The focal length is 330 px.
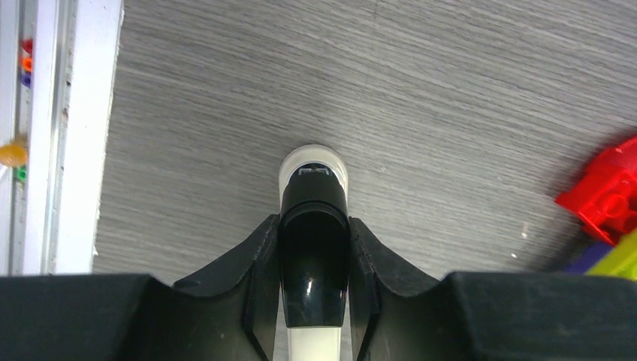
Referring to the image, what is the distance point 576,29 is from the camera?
0.165m

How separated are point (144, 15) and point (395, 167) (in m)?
0.145

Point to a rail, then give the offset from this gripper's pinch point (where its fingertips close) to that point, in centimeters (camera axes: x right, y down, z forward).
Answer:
(83, 128), offset (-11.7, -4.5, 1.3)

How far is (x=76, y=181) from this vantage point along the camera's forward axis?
0.559 ft

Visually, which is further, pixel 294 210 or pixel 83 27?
pixel 83 27

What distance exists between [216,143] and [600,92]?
8.25 inches

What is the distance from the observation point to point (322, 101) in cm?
16.7

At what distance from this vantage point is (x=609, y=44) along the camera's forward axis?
0.169m

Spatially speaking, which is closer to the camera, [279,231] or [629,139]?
[279,231]

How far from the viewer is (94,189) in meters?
0.172

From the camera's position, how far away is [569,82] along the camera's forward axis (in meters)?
0.173

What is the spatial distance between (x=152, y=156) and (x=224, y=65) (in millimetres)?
61

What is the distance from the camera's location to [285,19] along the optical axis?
0.155 metres

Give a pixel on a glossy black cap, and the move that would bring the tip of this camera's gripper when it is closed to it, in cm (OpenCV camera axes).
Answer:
[313,249], offset (0.1, 0.6, -3.3)

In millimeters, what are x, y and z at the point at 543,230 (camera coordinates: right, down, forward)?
(139, 29, 198)

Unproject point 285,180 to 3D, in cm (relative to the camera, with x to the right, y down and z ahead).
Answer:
(-1.6, -0.1, 16.1)

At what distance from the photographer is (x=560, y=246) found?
20.2 cm

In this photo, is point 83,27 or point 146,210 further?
point 146,210

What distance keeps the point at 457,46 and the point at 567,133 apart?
83 millimetres
